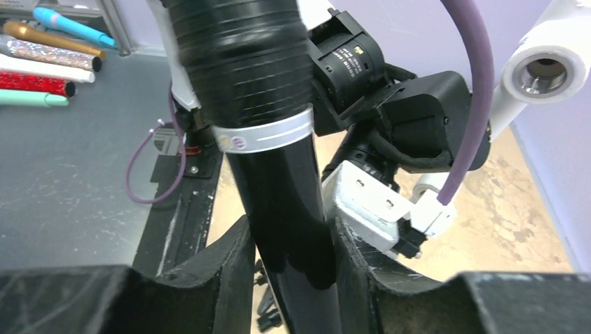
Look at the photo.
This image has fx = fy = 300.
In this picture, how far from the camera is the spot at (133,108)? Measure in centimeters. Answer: It's roughly 68.3 cm from the lens.
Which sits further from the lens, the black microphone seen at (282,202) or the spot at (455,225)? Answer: The spot at (455,225) is the farther one.
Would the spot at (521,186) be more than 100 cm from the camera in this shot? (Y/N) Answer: N
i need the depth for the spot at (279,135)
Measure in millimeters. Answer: About 97 mm from the camera.
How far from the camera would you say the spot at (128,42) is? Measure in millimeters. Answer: 767 mm, roughly.
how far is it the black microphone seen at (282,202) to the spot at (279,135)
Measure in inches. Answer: Looks like 1.0 in.
